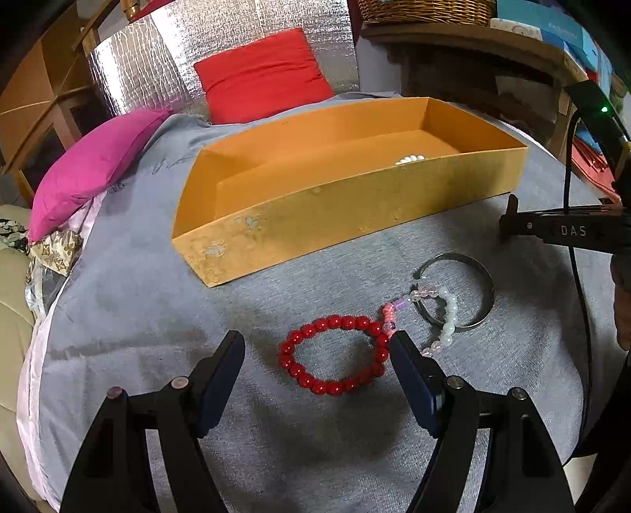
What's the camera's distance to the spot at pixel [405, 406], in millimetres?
119 mm
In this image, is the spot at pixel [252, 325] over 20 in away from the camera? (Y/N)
N
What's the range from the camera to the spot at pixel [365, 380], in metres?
0.132 m
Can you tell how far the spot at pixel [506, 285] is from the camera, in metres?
0.147 m
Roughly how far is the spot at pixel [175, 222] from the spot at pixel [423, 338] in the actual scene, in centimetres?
20.3 cm
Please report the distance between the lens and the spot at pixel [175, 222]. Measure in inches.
6.7 in
